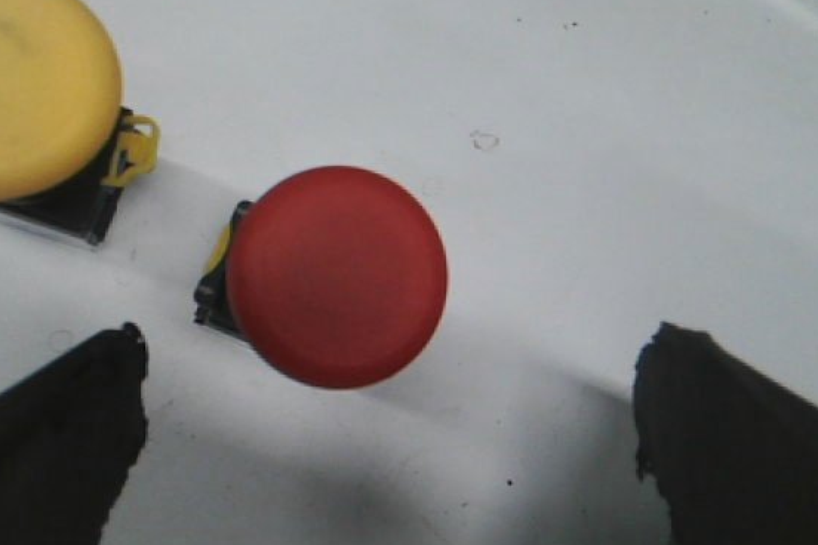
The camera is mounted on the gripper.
how wide is the red button at x=337, y=270, more than 3 inches? Answer in JSON.
=> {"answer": false}
Kindly provide the distance between the red button at x=337, y=270 and the yellow button at x=21, y=62. I need it in inches. Round it. Answer in JSON.
=> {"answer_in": 2}
